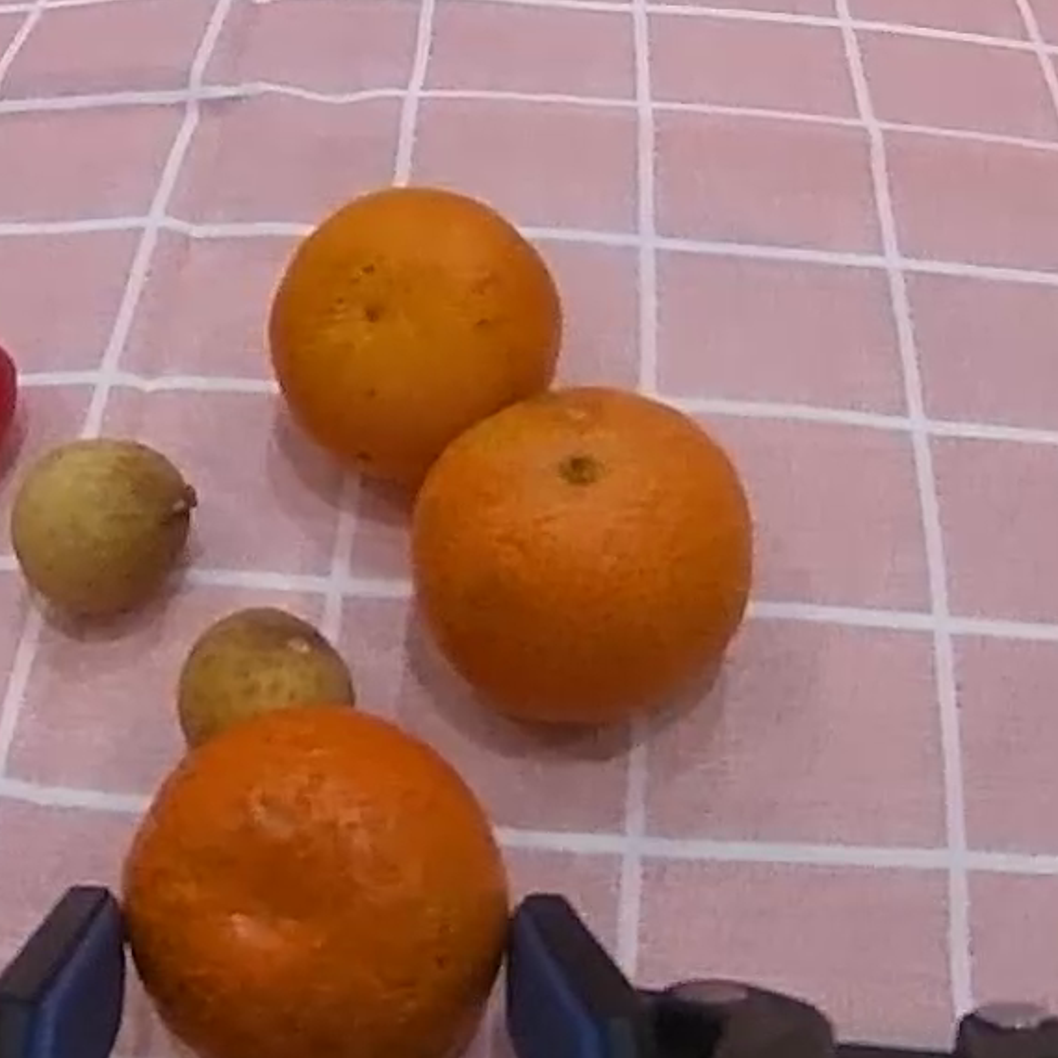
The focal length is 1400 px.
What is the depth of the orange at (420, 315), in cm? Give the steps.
Actual span ~ 4.3 cm
Edges: (292, 412), (522, 238)
Span in pixels = sqrt((522 - 292)**2 + (412 - 238)**2) = 288 px
Distance = focal length * actual span / span in pixels = 1400 * 4.3 / 288 = 20.9 cm
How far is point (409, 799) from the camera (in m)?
0.15
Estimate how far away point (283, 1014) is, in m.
0.15
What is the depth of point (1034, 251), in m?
0.23
